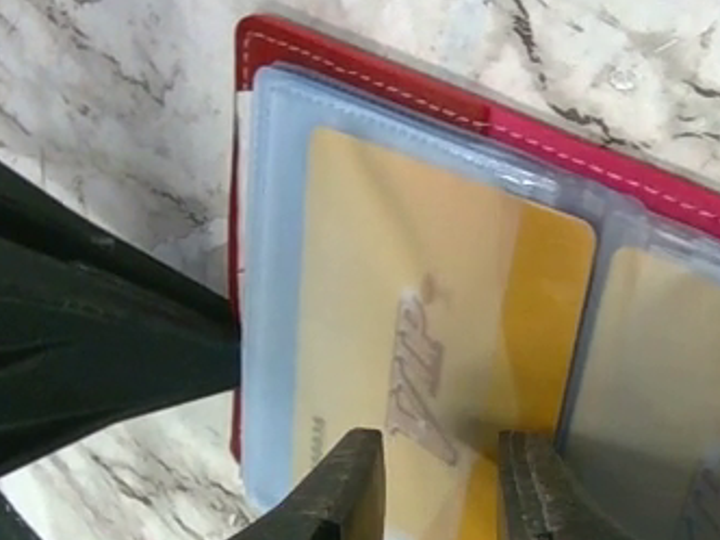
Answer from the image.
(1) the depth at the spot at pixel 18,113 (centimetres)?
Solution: 26.2 centimetres
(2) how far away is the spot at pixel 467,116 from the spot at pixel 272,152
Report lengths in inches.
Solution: 1.6 inches
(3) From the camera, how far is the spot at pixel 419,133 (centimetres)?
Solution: 14.7 centimetres
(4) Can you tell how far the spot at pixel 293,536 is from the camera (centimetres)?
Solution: 9.7 centimetres
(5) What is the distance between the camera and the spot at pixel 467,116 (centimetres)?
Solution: 14.8 centimetres
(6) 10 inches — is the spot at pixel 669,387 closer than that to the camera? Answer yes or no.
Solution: Yes
